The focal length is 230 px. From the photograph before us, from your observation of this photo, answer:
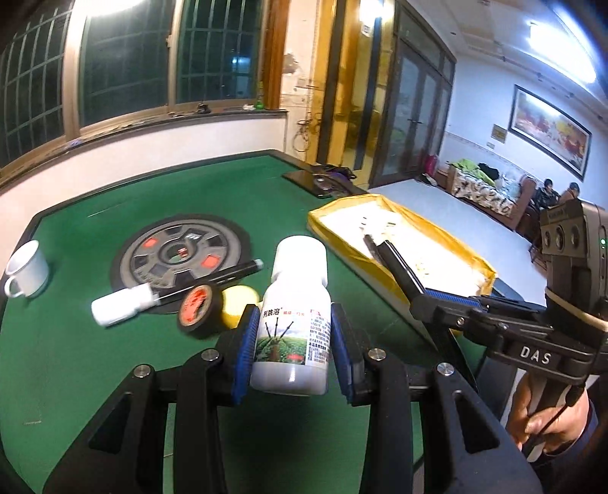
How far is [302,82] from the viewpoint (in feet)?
4.510

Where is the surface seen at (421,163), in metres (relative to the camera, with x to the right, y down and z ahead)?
(2.248, -1.496, 3.422)

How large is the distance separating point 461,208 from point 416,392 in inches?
149.01

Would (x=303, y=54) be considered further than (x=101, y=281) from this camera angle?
Yes

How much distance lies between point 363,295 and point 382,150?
278.5 centimetres

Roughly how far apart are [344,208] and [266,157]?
0.452 m

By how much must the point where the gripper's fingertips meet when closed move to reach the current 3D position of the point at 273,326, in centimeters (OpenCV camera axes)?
(-0.8, -0.3, -3.7)

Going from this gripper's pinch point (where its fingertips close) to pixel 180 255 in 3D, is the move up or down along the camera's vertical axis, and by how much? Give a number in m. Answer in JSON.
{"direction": "up", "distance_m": 0.026}

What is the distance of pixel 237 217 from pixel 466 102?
496.1 cm

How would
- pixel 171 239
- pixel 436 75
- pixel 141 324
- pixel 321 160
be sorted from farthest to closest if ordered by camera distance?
pixel 436 75
pixel 321 160
pixel 171 239
pixel 141 324

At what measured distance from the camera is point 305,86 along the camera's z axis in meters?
1.404

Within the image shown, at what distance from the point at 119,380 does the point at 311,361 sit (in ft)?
0.693

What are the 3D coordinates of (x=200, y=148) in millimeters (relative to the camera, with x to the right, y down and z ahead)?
(-540, -600, 1216)

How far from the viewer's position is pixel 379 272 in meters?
0.275

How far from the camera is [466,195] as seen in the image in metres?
2.970

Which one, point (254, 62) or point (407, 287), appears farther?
point (254, 62)

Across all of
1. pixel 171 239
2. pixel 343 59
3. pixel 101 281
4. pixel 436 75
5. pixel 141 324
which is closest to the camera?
pixel 141 324

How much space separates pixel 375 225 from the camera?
1.233 ft

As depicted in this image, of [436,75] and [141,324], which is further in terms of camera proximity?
[436,75]

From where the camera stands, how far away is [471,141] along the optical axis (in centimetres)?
310.3

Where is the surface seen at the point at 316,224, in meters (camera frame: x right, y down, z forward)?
(0.039, -0.041, 0.371)

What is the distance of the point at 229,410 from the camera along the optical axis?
0.164 metres

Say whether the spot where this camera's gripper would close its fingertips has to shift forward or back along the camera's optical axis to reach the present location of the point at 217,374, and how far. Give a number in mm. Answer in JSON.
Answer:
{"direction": "back", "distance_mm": 61}

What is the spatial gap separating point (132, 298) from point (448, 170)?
431.5 cm

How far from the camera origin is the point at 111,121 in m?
0.862

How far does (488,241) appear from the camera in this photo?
2.111m

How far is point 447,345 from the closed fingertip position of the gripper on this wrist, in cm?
11.9
